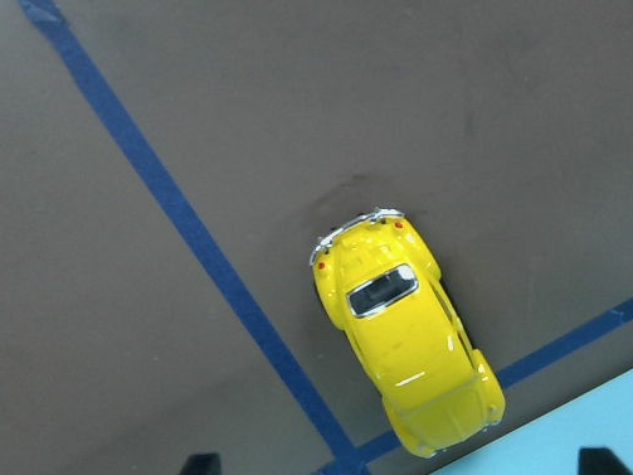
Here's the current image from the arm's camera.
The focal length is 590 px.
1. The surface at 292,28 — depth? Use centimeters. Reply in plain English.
Relative to the camera, the surface at 292,28 sits at a depth of 21 centimeters.
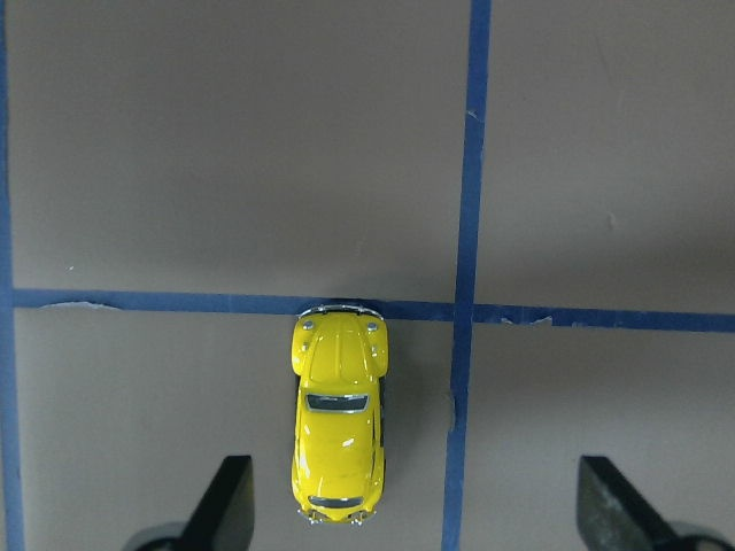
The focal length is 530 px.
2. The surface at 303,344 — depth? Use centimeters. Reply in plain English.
Relative to the camera, the surface at 303,344 sits at a depth of 25 centimeters.
